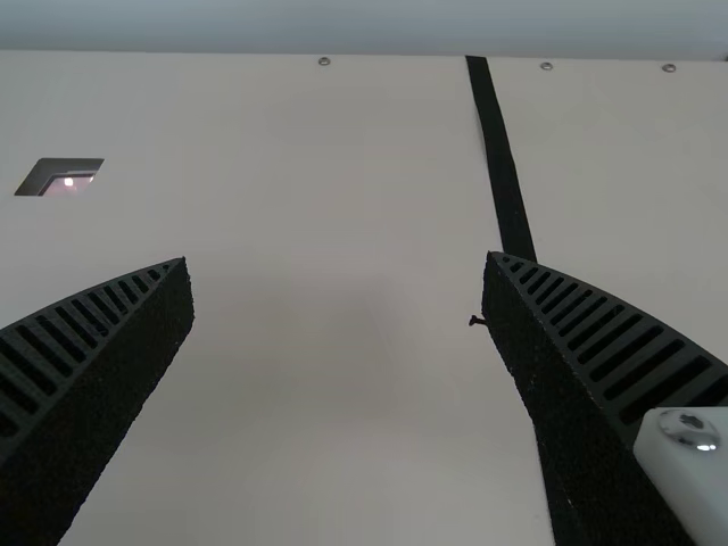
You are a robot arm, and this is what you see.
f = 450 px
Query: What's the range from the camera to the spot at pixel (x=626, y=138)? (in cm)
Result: Approx. 43.8 cm.
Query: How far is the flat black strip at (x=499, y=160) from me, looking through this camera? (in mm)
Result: Approx. 417 mm.
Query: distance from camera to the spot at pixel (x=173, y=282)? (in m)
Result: Approx. 0.112 m.
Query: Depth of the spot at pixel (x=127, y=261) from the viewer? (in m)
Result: Approx. 0.346 m.
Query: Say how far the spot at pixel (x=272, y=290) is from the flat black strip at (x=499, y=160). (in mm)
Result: Approx. 243 mm.
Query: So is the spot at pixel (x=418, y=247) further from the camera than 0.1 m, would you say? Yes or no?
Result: Yes.
